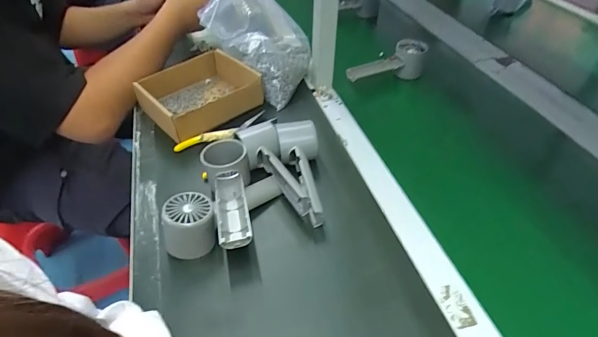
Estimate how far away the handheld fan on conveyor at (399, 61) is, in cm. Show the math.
Opposite edges: (346, 70), (423, 67)
Real size: about 14.3 cm
Size in the image = sqrt((423 - 346)^2 + (70 - 67)^2) = 77 px
Focal length: about 380 px
Depth = focal length * real size / size in the image = 380 * 14.3 / 77 = 70.6 cm
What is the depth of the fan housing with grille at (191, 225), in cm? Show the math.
Opposite edges: (188, 191), (188, 259)
Real size: about 7.7 cm
Size in the image = 259 - 191 = 68 px
Depth = focal length * real size / size in the image = 380 * 7.7 / 68 = 43.0 cm
